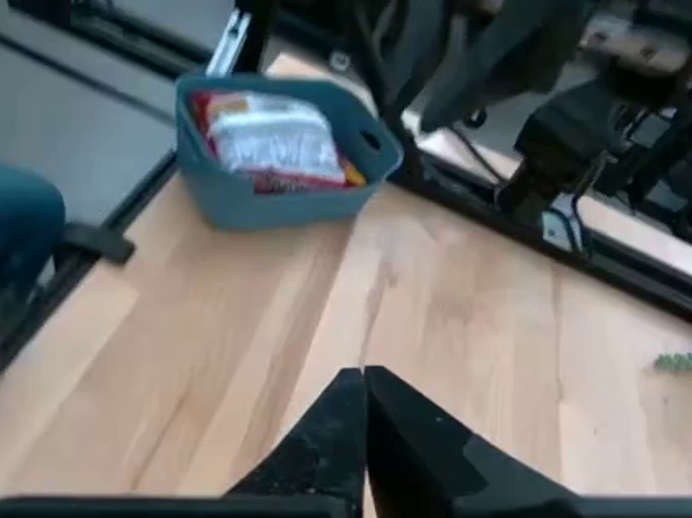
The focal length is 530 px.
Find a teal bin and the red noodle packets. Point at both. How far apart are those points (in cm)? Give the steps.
Teal bin: at (272, 200), depth ≈ 46.4 cm
Red noodle packets: at (270, 139), depth ≈ 47.3 cm
Difference in the image plane ≈ 5.6 cm
Depth difference = 47.3 - 46.4 = 0.9 cm
Distance = sqrt(difference in the image plane^2 + depth difference^2) = sqrt(5.6^2 + 0.9^2) = 5.7 cm
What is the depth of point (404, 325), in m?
0.484
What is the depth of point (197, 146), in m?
0.445
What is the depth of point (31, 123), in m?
1.736
